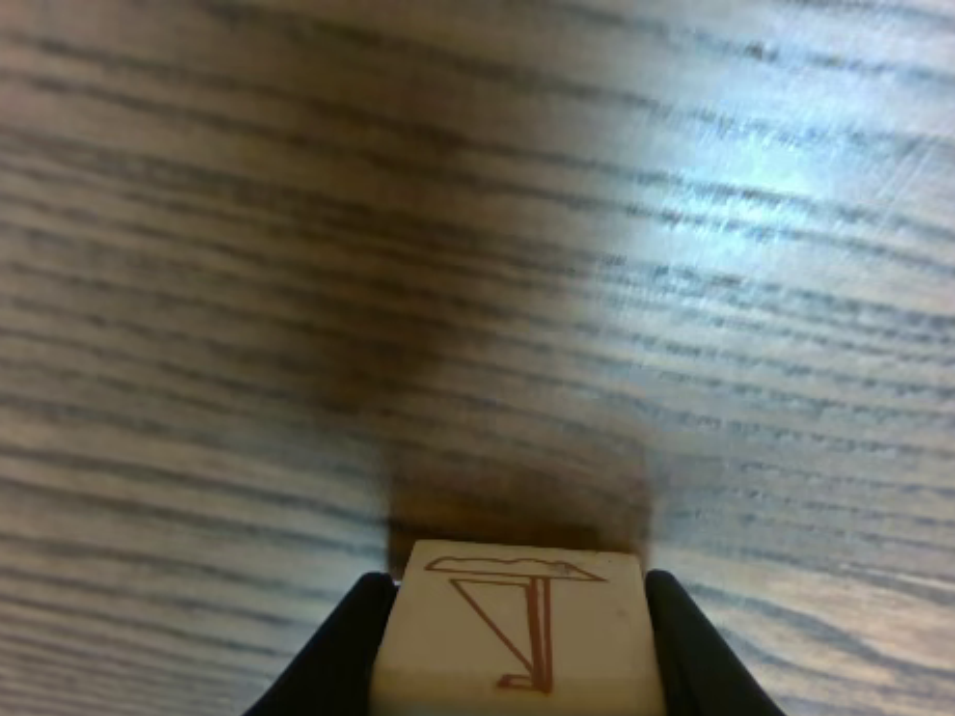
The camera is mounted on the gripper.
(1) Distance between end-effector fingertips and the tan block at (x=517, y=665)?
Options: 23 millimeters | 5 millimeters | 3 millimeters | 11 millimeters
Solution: 23 millimeters
